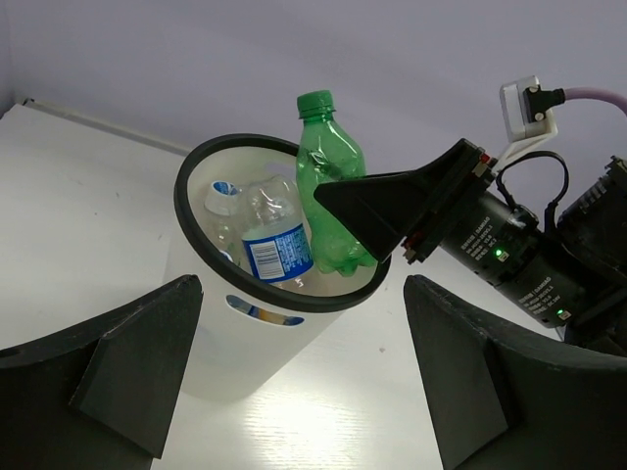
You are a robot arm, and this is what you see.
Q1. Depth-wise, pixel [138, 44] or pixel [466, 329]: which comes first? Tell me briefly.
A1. Pixel [466, 329].

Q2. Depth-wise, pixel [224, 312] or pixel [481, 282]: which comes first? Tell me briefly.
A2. Pixel [224, 312].

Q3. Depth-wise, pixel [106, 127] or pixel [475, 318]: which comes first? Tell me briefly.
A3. Pixel [475, 318].

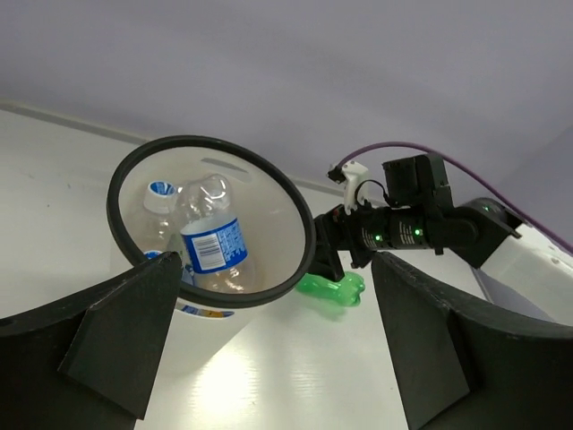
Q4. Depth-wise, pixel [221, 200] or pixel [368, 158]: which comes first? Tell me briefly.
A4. Pixel [221, 200].

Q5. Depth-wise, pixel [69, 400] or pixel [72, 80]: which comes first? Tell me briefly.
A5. Pixel [69, 400].

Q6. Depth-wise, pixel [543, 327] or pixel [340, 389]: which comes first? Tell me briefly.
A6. Pixel [543, 327].

